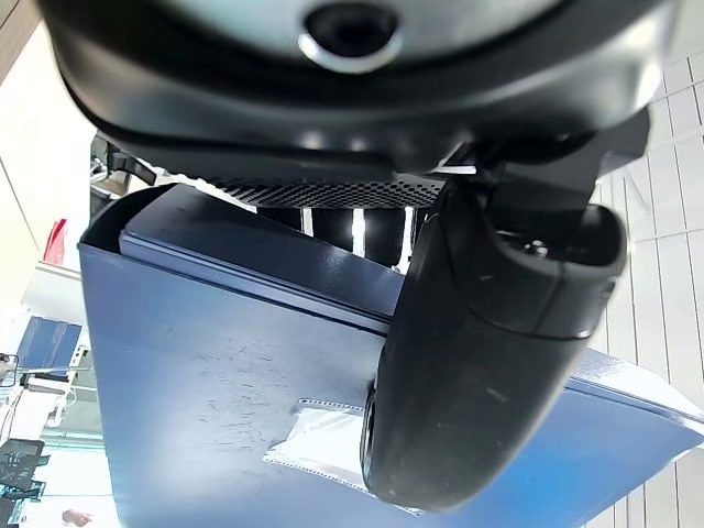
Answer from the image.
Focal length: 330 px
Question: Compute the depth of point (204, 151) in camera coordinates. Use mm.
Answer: Approximately 61 mm

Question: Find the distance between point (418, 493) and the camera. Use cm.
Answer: Approximately 9.7 cm

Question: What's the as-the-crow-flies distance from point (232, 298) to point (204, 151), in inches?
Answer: Approximately 1.8 in

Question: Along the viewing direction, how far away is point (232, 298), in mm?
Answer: Approximately 94 mm

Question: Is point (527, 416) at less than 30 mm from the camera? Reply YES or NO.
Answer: NO

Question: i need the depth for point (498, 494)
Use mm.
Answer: Approximately 172 mm

